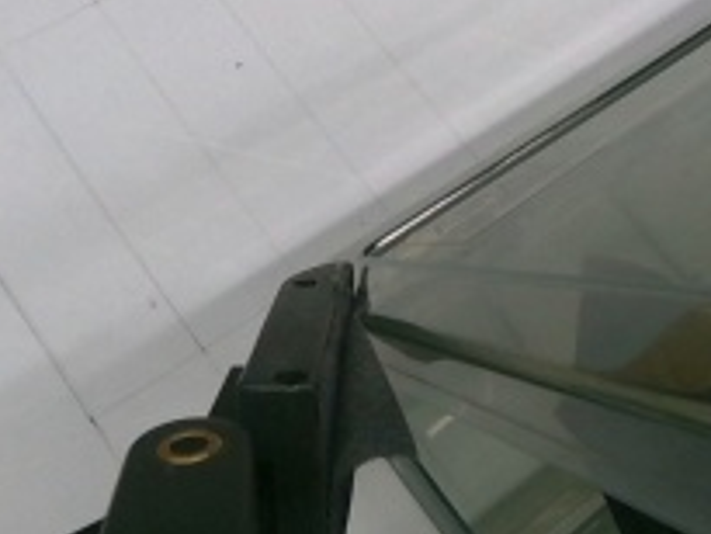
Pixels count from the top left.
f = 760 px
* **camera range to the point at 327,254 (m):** 0.199
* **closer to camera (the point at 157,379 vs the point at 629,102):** point at 157,379
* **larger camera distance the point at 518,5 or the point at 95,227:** point at 518,5
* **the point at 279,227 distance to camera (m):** 0.200
